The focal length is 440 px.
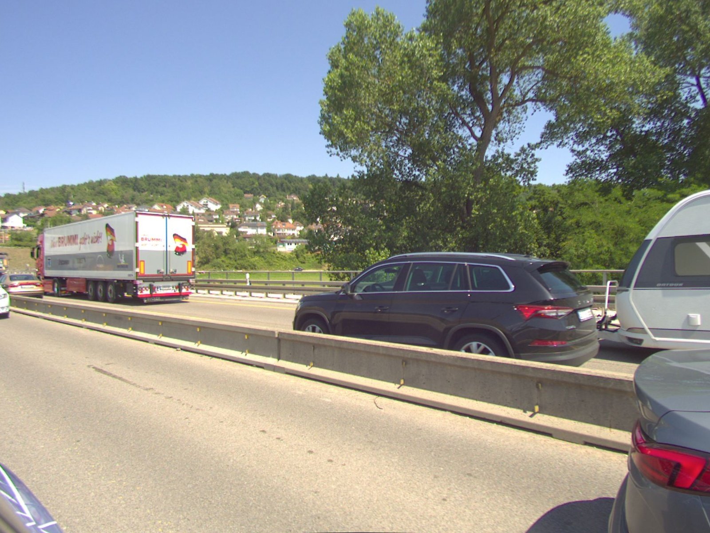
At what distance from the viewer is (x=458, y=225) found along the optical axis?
3256 centimetres

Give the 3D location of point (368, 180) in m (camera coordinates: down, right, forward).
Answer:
(-6.26, 1.03, 33.07)

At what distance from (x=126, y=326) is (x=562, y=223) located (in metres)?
27.1

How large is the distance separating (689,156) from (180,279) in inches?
1570

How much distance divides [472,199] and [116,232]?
18.9m

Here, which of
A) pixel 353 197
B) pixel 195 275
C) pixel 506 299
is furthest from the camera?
pixel 353 197

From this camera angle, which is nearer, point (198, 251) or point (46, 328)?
point (46, 328)

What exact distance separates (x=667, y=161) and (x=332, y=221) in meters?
27.0

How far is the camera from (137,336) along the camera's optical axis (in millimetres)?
9510

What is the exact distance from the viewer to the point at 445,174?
27989 millimetres

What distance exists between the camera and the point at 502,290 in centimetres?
496

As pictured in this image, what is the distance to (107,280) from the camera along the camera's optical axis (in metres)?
20.5

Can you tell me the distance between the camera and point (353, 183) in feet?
118

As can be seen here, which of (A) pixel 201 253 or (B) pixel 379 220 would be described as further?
(B) pixel 379 220

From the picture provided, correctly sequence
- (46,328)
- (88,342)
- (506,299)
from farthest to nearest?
(46,328) → (88,342) → (506,299)

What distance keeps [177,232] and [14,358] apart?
1208 centimetres

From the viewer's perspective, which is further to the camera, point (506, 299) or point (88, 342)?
point (88, 342)

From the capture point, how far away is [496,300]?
492cm

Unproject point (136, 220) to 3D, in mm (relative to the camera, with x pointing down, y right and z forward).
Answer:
(-1828, -8839, 18118)

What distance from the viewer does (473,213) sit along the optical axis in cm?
3056

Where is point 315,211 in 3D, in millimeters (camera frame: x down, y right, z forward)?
(-3611, -2592, 29695)

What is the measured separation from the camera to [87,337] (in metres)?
10.3

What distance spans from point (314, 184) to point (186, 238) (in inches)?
540
